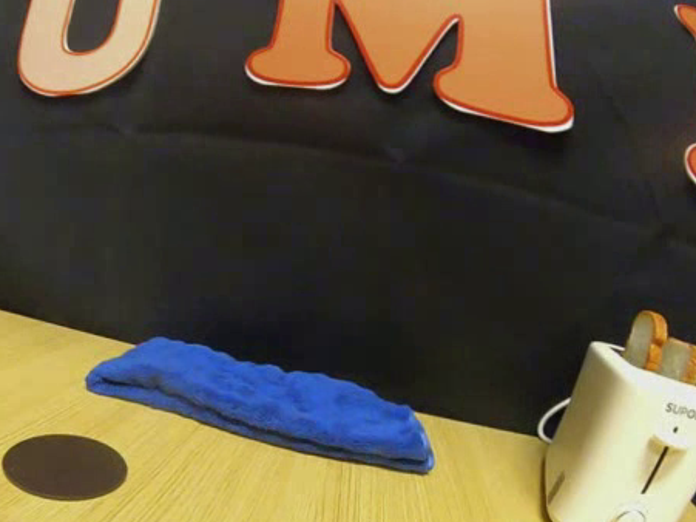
Estimate depth: the dark round coaster located at (65, 467). (in cm) Answer in a sentence. -> The dark round coaster located at (65, 467) is at a depth of 29.0 centimeters.
100 centimeters: is the spot at (147, 229) farther than that from the camera? Write 1 for yes and 0 for no. -> 0
Depth check: which is nearer the camera, the spot at (2, 22) or the blue towel located at (261, 402)? Answer in a sentence. -> Of the spot at (2, 22) and the blue towel located at (261, 402), the one in front from the camera's view is the blue towel located at (261, 402).
What is the true 3D distance from the blue towel located at (261, 402) to the dark round coaster located at (65, 467)? (in cm) Reply in plain English. -> Straight-line distance, the blue towel located at (261, 402) to the dark round coaster located at (65, 467): 20.9 centimeters.
Distance of the spot at (6, 104) from the lens? (in cm) Answer in a sentence. -> From the viewpoint of this photo, the spot at (6, 104) is 62.6 centimeters away.
Can you tell how far the spot at (273, 59) is from the camera? (in cm) Answer in a sentence. -> From where the picture was taken, the spot at (273, 59) is about 56.9 centimeters away.
How far from the spot at (273, 59) is the spot at (147, 229)? (in cm) Answer in a sentence. -> A string stretched from the spot at (147, 229) to the spot at (273, 59) would measure 30.1 centimeters.
